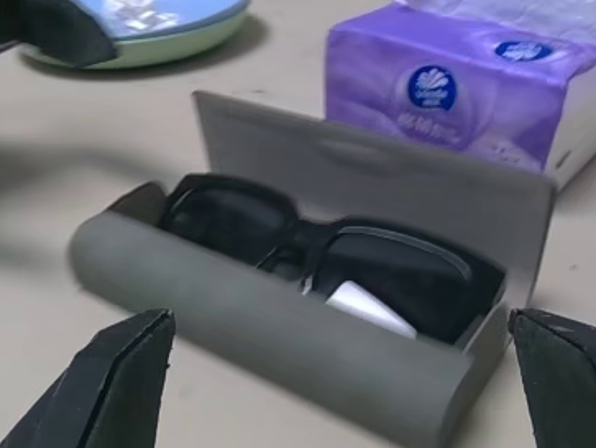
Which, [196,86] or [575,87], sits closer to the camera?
[575,87]

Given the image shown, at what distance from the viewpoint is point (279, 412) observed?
0.194 metres

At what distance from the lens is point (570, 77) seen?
26.5 centimetres

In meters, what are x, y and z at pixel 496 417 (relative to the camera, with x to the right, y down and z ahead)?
(0.060, 0.059, 0.194)

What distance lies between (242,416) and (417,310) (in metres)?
0.067

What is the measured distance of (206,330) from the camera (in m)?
0.215

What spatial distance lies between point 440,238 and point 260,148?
0.287ft

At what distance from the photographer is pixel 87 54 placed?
293 millimetres

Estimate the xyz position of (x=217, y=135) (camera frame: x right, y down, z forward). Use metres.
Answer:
(-0.035, -0.038, 0.283)

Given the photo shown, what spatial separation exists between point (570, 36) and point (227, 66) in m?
0.244

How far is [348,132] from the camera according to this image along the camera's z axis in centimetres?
24.5

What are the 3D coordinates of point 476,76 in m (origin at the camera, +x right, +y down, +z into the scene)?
(0.076, -0.063, 0.284)

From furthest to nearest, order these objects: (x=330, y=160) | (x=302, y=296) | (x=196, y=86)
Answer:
(x=196, y=86) > (x=330, y=160) > (x=302, y=296)

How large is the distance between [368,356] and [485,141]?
5.71 inches

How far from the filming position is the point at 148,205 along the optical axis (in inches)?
10.45

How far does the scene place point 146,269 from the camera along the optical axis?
0.745ft

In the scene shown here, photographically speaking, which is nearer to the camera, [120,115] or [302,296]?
[302,296]

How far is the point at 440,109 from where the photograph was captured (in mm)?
299

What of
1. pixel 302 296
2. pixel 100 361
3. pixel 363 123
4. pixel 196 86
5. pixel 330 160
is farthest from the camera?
pixel 196 86

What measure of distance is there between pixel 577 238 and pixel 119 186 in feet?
0.691

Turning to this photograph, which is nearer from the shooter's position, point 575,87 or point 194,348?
point 194,348

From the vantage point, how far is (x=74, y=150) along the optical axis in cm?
35.1

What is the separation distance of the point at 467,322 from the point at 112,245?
127 millimetres
